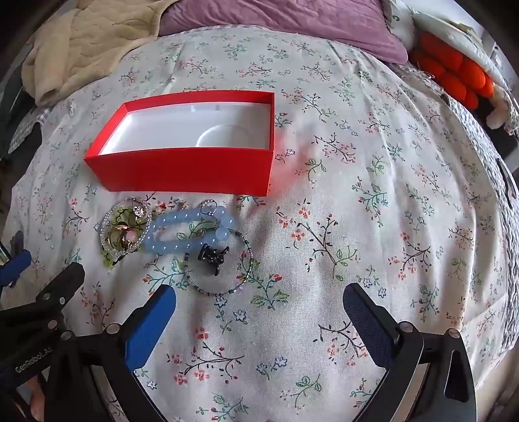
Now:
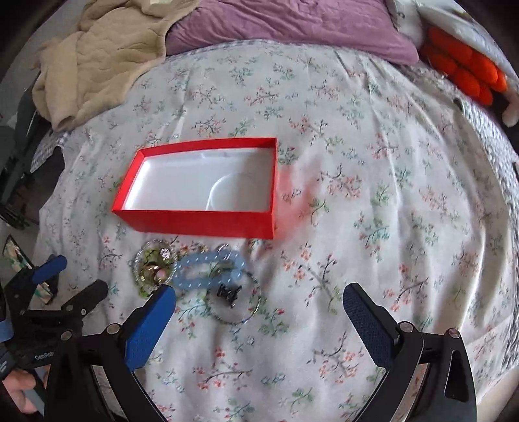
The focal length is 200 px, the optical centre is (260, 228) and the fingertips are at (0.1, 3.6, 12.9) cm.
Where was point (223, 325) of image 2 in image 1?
[205, 297]
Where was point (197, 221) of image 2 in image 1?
[181, 169]
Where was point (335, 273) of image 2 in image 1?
[336, 235]
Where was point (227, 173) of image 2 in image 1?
[218, 124]
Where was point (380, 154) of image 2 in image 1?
[372, 129]
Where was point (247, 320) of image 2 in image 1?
[235, 290]
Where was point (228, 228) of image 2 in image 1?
[215, 181]
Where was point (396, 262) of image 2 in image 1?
[396, 229]
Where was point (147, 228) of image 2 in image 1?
[120, 186]
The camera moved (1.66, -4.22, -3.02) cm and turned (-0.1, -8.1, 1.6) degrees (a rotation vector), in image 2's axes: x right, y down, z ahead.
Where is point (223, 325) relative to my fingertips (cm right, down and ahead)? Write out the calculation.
In image 1: (205, 297)
Lens distortion: too large to triangulate
Estimated depth ≈ 18.4 cm
Right of the camera ≈ -3.7 cm
Down from the camera ≈ 9.8 cm
From the fingertips = (right, down, depth) - fingertips = (-3.7, 9.8, 18.4) - (0.1, 3.6, 12.9) = (-3.8, 6.2, 5.5) cm
Would closing now pinch that exact spot? no
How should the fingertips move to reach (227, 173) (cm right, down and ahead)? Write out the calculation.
In image 1: (218, 124)
Lens distortion: too large to triangulate
Estimated depth ≈ 20.8 cm
Right of the camera ≈ -3.6 cm
Down from the camera ≈ -5.9 cm
From the fingertips = (right, down, depth) - fingertips = (-3.6, -5.9, 20.8) - (0.1, 3.6, 12.9) = (-3.7, -9.5, 7.9) cm
Would closing now pinch that exact spot? no
